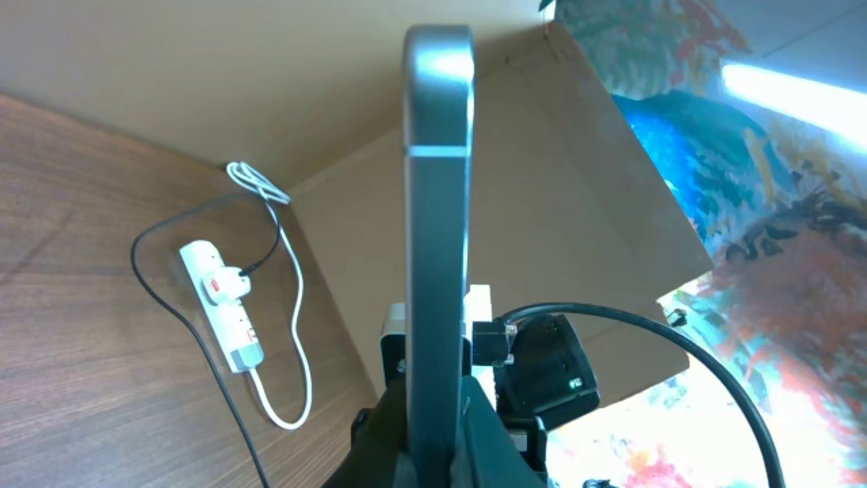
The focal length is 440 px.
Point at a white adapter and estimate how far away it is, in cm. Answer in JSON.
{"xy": [221, 285], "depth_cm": 61.1}
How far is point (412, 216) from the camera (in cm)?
6.2
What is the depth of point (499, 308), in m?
0.963
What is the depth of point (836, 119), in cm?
179.3
